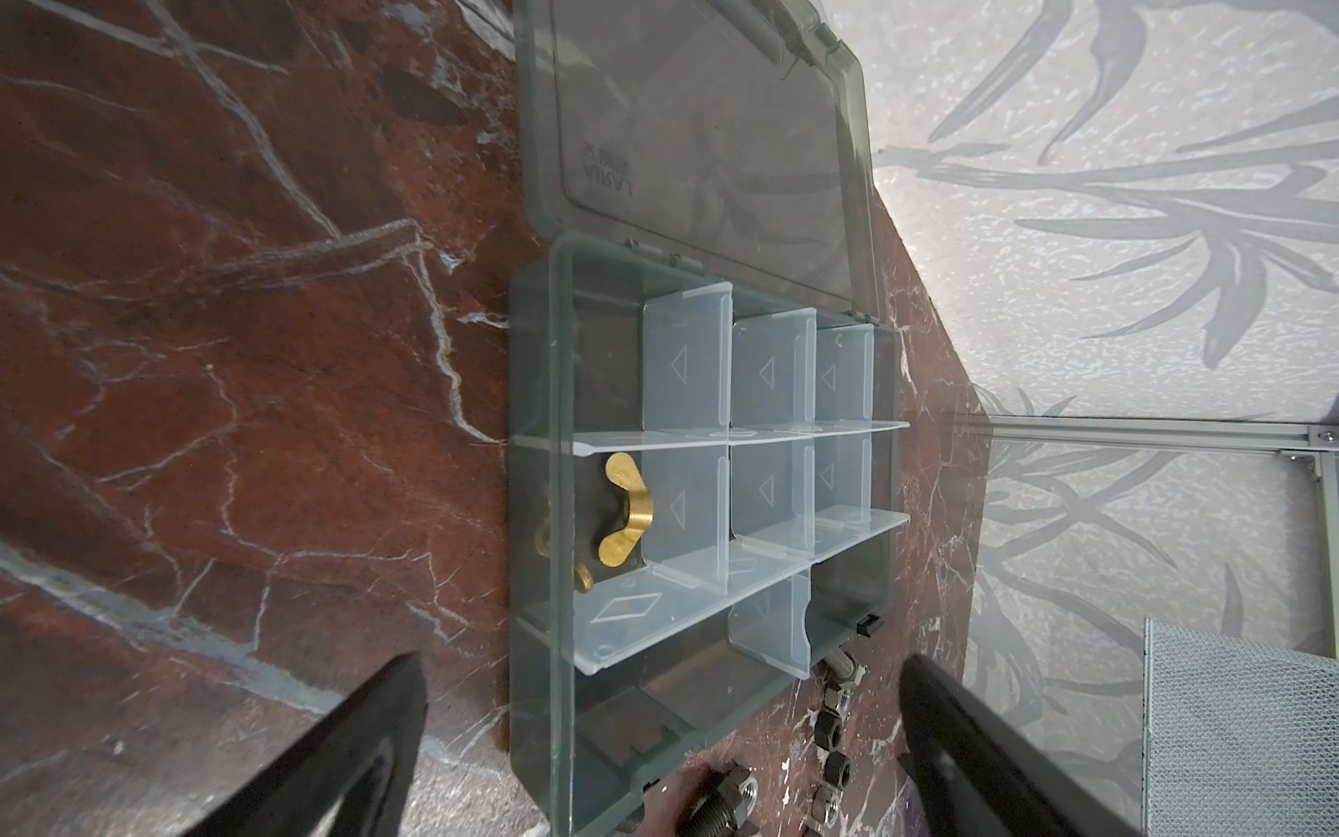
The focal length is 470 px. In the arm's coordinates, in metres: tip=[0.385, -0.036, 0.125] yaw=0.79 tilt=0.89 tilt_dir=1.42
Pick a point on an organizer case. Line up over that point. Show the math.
Organizer case: at (533, 653)
Spot straight below the gripper: (444, 566)
Offset right in the image ~ 0.019 m
Offset up in the image ~ -0.026 m
Image right, in the arm's axes = (cos(yaw), sin(yaw)) = (cos(0.79), sin(0.79)) = (0.704, 0.710)
Image up, in the arm's axes = (-sin(yaw), cos(yaw)) = (-0.710, 0.704)
Move = offset right * image right + offset up * image up = 0.019 * (0.704, 0.710) + (-0.026) * (-0.710, 0.704) = (0.032, -0.005) m
Target = tip + move = (0.385, -0.036) + (0.032, -0.005) = (0.417, -0.041) m
Distance to move = sqrt(0.032**2 + (-0.005)**2) = 0.032 m
Already lined up (within 0.02 m)? 0.032 >= 0.02, so no
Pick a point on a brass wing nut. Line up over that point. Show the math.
Brass wing nut: at (627, 512)
Spot straight below the gripper: (444, 566)
Offset right in the image ~ 0.076 m
Offset up in the image ~ 0.012 m
Image right, in the arm's axes = (cos(yaw), sin(yaw)) = (cos(0.79), sin(0.79)) = (0.704, 0.710)
Image up, in the arm's axes = (-sin(yaw), cos(yaw)) = (-0.710, 0.704)
Move = offset right * image right + offset up * image up = 0.076 * (0.704, 0.710) + 0.012 * (-0.710, 0.704) = (0.045, 0.062) m
Target = tip + move = (0.385, -0.036) + (0.045, 0.062) = (0.430, 0.026) m
Distance to move = sqrt(0.045**2 + 0.062**2) = 0.077 m
Already lined up (within 0.02 m)? 0.077 >= 0.02, so no
